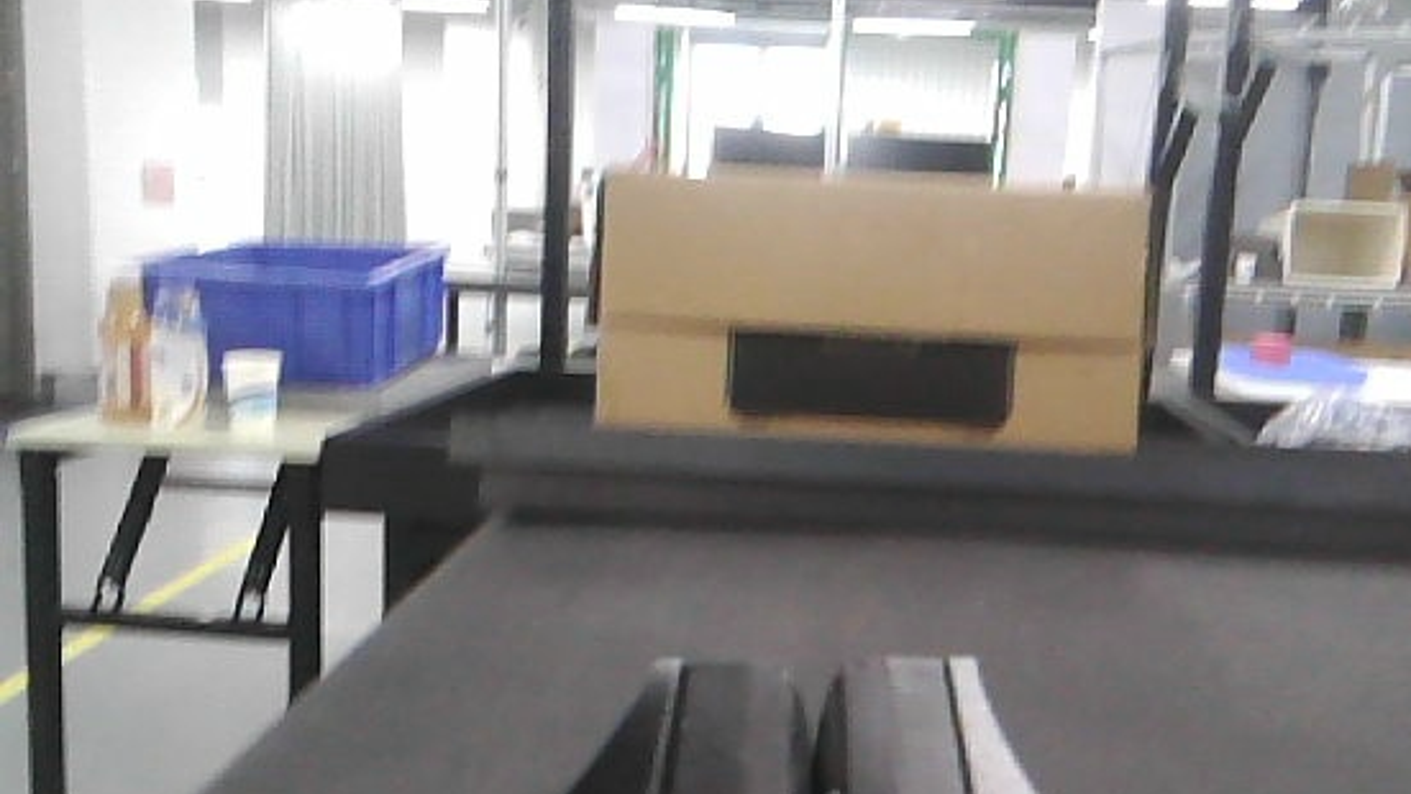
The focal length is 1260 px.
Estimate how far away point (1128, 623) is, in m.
0.800
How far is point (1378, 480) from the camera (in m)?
1.067
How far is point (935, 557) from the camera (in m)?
0.935
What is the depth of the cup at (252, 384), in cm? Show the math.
True span ≈ 9.1 cm
Edge pixels: (252, 349), (252, 431)
Span in the image = 431 − 349 = 82 px
Depth = focal length × true span / span in the image = 1260 × 9.1 / 82 = 139.8 cm
